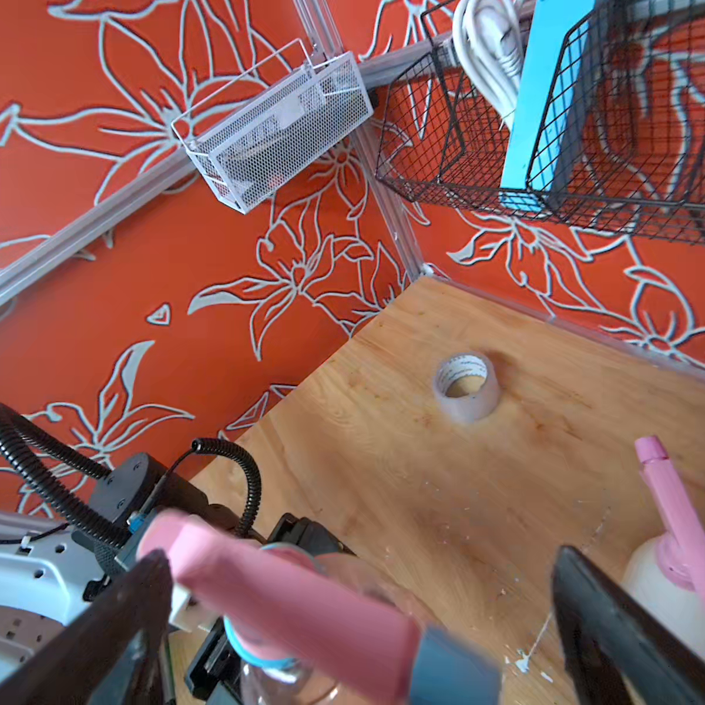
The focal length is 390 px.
- What translation of the gripper, in its own frame, lands the fingertips on the bottle at <690, 615>? Reply in plain English.
- 21.6 cm right, 18.0 cm down and 9.8 cm forward, gripper frame.
- The gripper tips — how far from the pink spray nozzle at <694, 561>? Reply in plain English.
- I'd put it at 23.7 cm.
